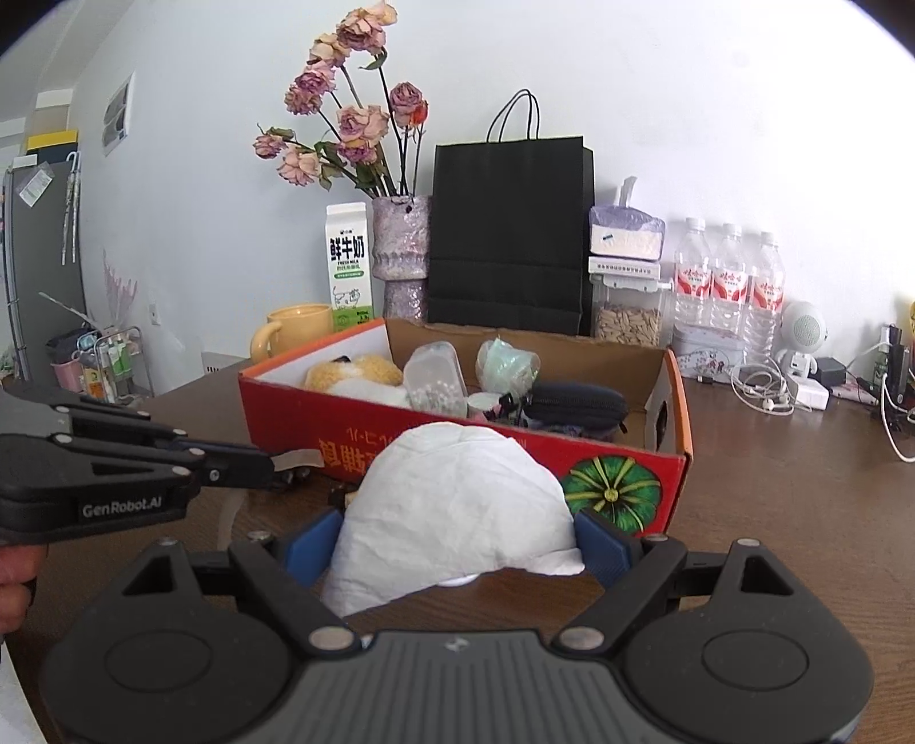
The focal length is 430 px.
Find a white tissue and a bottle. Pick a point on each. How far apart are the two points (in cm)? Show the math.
White tissue: pixel (452, 502), depth: about 12.4 cm
Bottle: pixel (693, 254), depth: about 55.2 cm
Offset in the image plane: about 45.4 cm
Depth offset = 55.2 - 12.4 = 42.8 cm
Total distance = sqrt(offset in the image plane^2 + depth offset^2) = sqrt(45.4^2 + 42.8^2) = 62.4 cm
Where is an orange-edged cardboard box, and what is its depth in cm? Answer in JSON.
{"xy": [287, 416], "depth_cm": 29.9}
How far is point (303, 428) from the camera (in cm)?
29.5
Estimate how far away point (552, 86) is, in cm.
55.5
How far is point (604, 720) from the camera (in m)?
0.039
